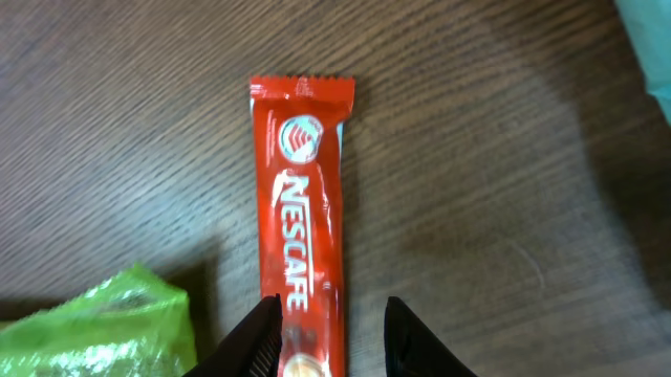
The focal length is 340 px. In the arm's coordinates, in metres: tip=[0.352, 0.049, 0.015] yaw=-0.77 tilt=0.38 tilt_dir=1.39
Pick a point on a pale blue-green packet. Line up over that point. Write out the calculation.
Pale blue-green packet: pixel (644, 20)
Where the gripper would land: (345, 282)
Gap right in the image ~ 0.069 m
Gap up in the image ~ 0.074 m
Image right, in the arm's axes = (cos(yaw), sin(yaw)) = (cos(-0.77), sin(-0.77)) = (0.718, -0.696)
Image up, in the arm's axes = (-sin(yaw), cos(yaw)) = (0.696, 0.718)
Move = gap right * image right + gap up * image up = 0.069 * (0.718, -0.696) + 0.074 * (0.696, 0.718) = (0.101, 0.005) m
Target = tip + move = (0.352, 0.049) + (0.101, 0.005) = (0.453, 0.054) m
Length of the move = sqrt(0.101**2 + 0.005**2) = 0.101 m
Lined up to begin with (within 0.02 m)? 0.101 >= 0.02, so no
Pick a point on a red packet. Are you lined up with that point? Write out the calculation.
Red packet: pixel (301, 105)
Where the gripper would land: (345, 282)
Gap right in the image ~ -0.015 m
Gap up in the image ~ 0.059 m
Image right, in the arm's axes = (cos(yaw), sin(yaw)) = (cos(-0.77), sin(-0.77)) = (0.718, -0.696)
Image up, in the arm's axes = (-sin(yaw), cos(yaw)) = (0.696, 0.718)
Move = gap right * image right + gap up * image up = -0.015 * (0.718, -0.696) + 0.059 * (0.696, 0.718) = (0.030, 0.053) m
Target = tip + move = (0.352, 0.049) + (0.030, 0.053) = (0.382, 0.102) m
Length of the move = sqrt(0.030**2 + 0.053**2) = 0.061 m
Lined up (within 0.02 m)? 0.061 >= 0.02, so no
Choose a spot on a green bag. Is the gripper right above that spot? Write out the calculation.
Green bag: pixel (117, 333)
Where the gripper would land: (345, 282)
Gap right in the image ~ -0.085 m
Gap up in the image ~ -0.024 m
Image right, in the arm's axes = (cos(yaw), sin(yaw)) = (cos(-0.77), sin(-0.77)) = (0.718, -0.696)
Image up, in the arm's axes = (-sin(yaw), cos(yaw)) = (0.696, 0.718)
Move = gap right * image right + gap up * image up = -0.085 * (0.718, -0.696) + (-0.024) * (0.696, 0.718) = (-0.078, 0.042) m
Target = tip + move = (0.352, 0.049) + (-0.078, 0.042) = (0.274, 0.091) m
Length of the move = sqrt((-0.078)**2 + 0.042**2) = 0.089 m
Lined up (within 0.02 m)? 0.089 >= 0.02, so no
